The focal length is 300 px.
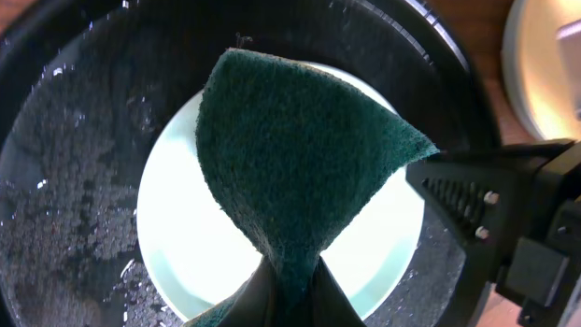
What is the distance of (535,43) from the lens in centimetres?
24.4

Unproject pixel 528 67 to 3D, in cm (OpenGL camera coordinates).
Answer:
(18.8, 7.6, -23.6)

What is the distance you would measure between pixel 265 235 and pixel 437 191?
13.5cm

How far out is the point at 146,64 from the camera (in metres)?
0.179

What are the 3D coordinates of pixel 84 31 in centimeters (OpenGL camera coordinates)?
(-11.5, 7.3, -16.8)

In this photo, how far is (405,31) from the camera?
22.0 cm

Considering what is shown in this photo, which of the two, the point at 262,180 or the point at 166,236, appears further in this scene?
the point at 166,236

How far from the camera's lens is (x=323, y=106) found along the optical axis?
8.4cm

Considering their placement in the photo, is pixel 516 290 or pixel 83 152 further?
pixel 83 152

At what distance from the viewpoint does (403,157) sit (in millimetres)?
85

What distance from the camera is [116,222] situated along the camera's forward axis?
0.603ft

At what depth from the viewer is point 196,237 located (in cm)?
19.5

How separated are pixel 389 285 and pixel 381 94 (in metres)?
0.142

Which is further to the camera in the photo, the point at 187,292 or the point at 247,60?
the point at 187,292

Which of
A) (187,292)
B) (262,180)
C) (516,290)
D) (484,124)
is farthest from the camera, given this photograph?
(484,124)

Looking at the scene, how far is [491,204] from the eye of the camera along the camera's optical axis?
147 mm

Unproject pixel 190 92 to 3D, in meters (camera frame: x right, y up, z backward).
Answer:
(-0.062, 0.044, -0.187)

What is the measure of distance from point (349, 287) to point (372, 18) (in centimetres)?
19.7

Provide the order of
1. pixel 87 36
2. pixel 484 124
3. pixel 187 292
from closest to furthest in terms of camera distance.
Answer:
1. pixel 87 36
2. pixel 187 292
3. pixel 484 124

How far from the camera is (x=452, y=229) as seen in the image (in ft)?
0.554

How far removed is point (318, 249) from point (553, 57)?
11.77 inches

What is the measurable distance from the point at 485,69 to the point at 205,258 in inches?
10.22

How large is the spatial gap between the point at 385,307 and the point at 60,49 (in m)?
0.276
